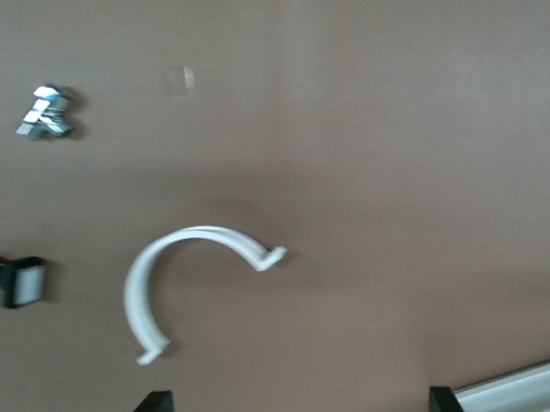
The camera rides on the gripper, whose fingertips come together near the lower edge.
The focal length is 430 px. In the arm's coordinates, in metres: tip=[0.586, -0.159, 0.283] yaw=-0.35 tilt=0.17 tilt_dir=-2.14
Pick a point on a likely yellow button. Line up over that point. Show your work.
Likely yellow button: pixel (16, 280)
Where the gripper would land: (331, 223)
Offset right in the picture ≈ -0.323 m
Offset up in the picture ≈ -0.048 m
Picture right, in the arm's axes = (cos(yaw), sin(yaw)) = (cos(-0.35), sin(-0.35)) = (0.939, -0.343)
Picture up, in the arm's axes = (-sin(yaw), cos(yaw)) = (0.343, 0.939)
Move = offset right × picture right + offset up × picture up = -0.323 × (0.939, -0.343) + (-0.048) × (0.343, 0.939) = (-0.320, 0.066) m
New position = tip + move = (0.586, -0.159) + (-0.320, 0.066) = (0.266, -0.093) m
Distance to move = √((-0.320)² + 0.066²) = 0.327 m
Already lined up (within 0.02 m)? 0.327 ≥ 0.02, so no
